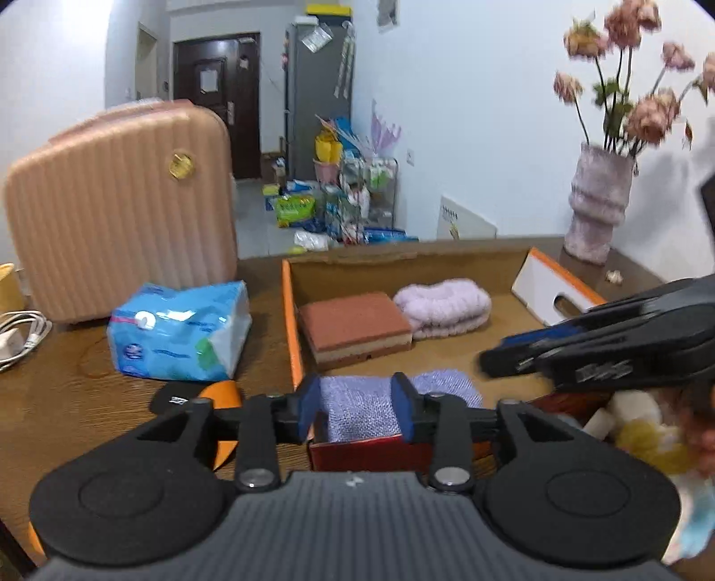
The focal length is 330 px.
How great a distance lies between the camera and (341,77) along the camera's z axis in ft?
7.896

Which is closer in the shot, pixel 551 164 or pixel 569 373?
pixel 569 373

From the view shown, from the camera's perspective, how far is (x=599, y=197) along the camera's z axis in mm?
496

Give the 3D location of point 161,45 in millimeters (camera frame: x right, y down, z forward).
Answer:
(-2299, -2984, 2569)

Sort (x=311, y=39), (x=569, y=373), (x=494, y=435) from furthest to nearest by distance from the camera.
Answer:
(x=311, y=39)
(x=569, y=373)
(x=494, y=435)

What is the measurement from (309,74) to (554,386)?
2.954 metres

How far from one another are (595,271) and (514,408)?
0.621 meters

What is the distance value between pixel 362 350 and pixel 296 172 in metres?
2.798

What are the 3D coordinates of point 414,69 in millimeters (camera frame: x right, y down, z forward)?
(319, -1264, 1510)

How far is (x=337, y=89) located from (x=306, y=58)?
388 mm

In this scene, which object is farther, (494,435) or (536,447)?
(494,435)

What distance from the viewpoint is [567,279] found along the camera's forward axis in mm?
349

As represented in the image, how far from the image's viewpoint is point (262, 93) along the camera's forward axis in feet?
11.974

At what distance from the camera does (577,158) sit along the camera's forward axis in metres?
0.758

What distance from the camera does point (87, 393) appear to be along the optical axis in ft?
0.813

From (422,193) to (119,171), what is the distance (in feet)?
5.301

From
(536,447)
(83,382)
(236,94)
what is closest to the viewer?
(536,447)

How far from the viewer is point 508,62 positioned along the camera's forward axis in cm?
88.9

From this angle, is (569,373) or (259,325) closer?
(569,373)

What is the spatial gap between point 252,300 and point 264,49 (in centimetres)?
447.1

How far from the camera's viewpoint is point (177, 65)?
305.3 cm

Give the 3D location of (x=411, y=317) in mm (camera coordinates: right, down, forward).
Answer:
(56, 19, 338)

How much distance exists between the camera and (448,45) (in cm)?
117.8
